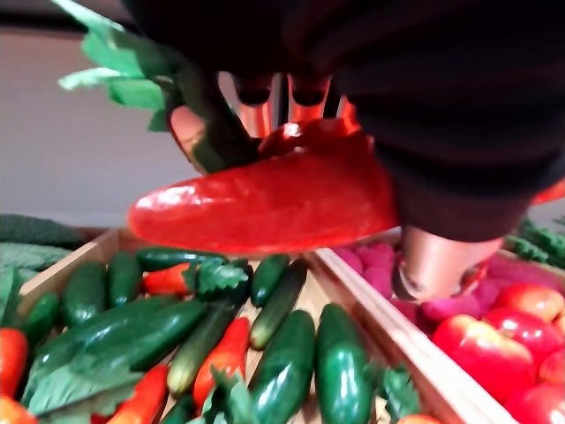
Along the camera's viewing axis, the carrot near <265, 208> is 9.1 cm out.
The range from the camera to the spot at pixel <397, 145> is 6.7 cm.
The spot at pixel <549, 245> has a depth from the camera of 52.8 cm.
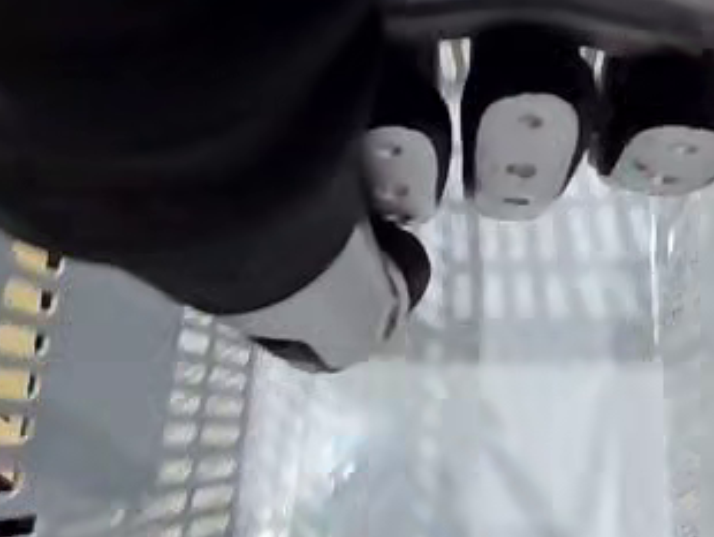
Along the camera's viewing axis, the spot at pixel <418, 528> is 33.6 cm out.
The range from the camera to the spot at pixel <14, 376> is 24.1 cm.
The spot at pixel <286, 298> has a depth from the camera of 9.5 cm.
